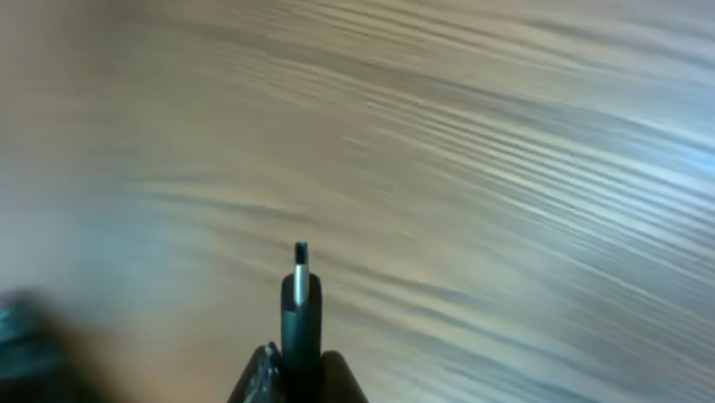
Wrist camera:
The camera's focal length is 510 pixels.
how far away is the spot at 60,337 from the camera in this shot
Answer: 42.0 cm
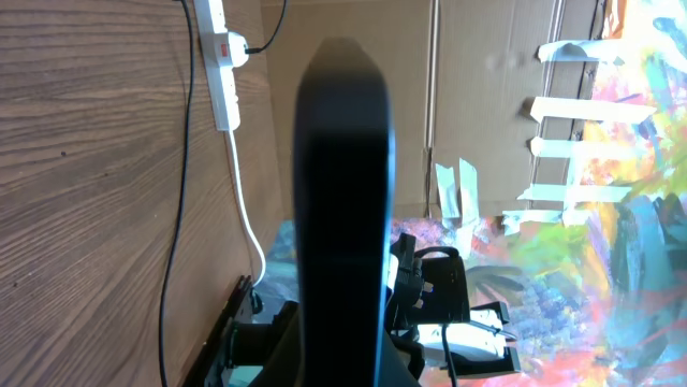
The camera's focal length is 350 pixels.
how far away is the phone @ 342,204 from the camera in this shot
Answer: 5.0 cm
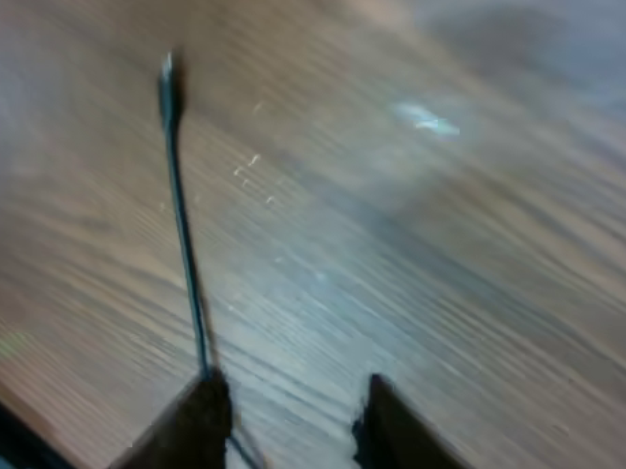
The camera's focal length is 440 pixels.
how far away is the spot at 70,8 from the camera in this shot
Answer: 21.5 cm
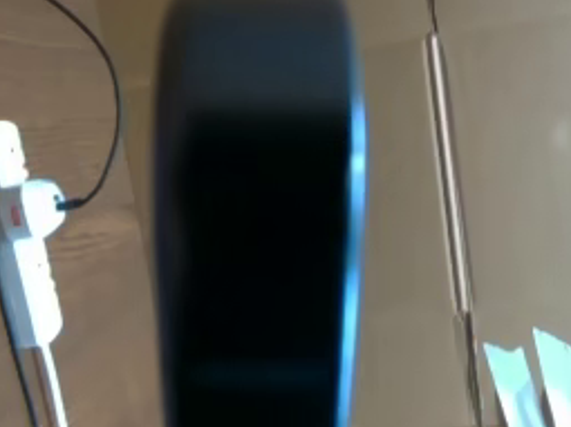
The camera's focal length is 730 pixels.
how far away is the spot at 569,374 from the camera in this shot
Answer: 102.3 cm
